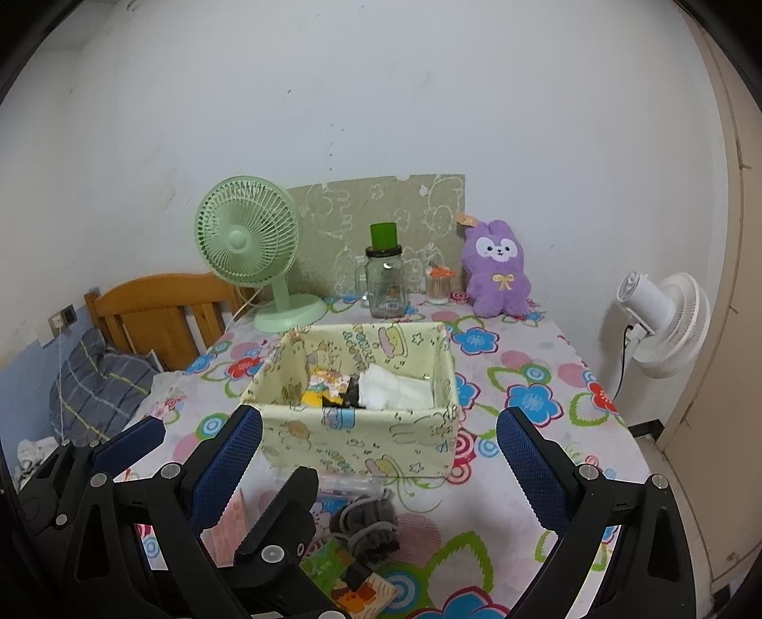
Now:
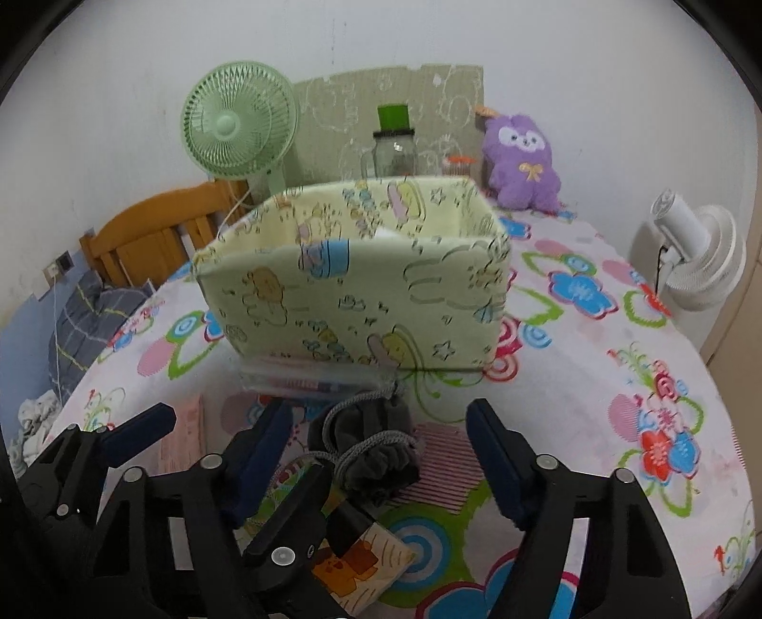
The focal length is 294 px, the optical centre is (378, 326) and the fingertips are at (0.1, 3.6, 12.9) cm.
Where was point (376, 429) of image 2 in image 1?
[373, 520]
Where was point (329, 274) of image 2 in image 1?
[341, 427]
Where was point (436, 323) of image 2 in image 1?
[411, 453]
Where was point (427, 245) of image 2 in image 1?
[404, 415]
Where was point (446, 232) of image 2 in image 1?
[422, 370]
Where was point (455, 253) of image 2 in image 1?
[421, 420]
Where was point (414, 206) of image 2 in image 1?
[399, 346]
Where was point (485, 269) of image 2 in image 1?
[441, 426]
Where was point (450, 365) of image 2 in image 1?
[421, 475]
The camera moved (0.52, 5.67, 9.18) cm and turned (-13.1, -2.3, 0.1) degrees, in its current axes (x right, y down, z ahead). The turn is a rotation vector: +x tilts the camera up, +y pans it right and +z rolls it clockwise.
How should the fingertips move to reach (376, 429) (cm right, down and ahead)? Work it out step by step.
Same point in image 1: (373, 520)
Lens distortion: too large to triangulate
Estimated depth: about 13.4 cm
Right of the camera: about -0.1 cm
Down from the camera: about 4.9 cm
Offset = (right, down, depth) - fingertips = (-0.1, 4.9, 13.4) - (0.1, 3.6, 12.9) = (-0.2, 1.3, 0.5) cm
Between the fingers? maybe
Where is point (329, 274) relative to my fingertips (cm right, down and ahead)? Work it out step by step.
Same point in image 1: (341, 427)
Lens distortion: too large to triangulate
Estimated depth: about 15.3 cm
Right of the camera = (x - centre x) * depth / focal length = (329 - 378) * 15.3 / 294 = -2.6 cm
Down from the camera = (y - centre y) * depth / focal length = (274 - 326) * 15.3 / 294 = -2.7 cm
Offset = (right, down, depth) - fingertips = (-2.6, -2.7, 15.3) - (0.1, 3.6, 12.9) = (-2.7, -6.3, 2.4) cm
Between the fingers? no
